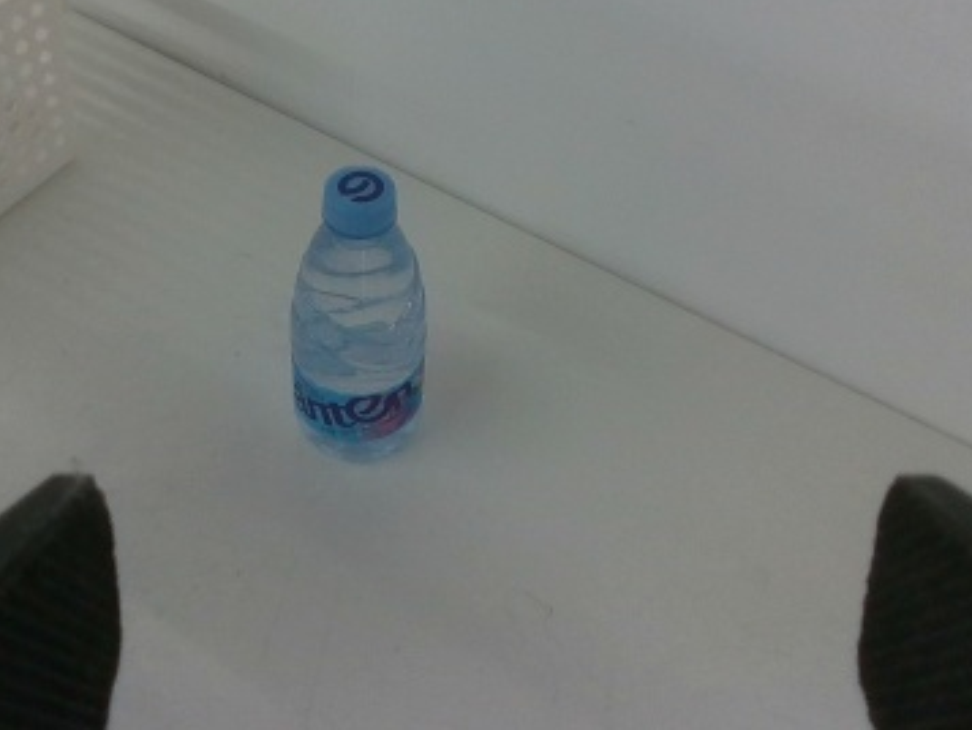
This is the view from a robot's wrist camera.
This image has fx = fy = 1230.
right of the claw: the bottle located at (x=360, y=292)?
no

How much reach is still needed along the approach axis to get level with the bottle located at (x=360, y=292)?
The gripper's remaining advance to be level with the bottle located at (x=360, y=292) is 39.8 cm.

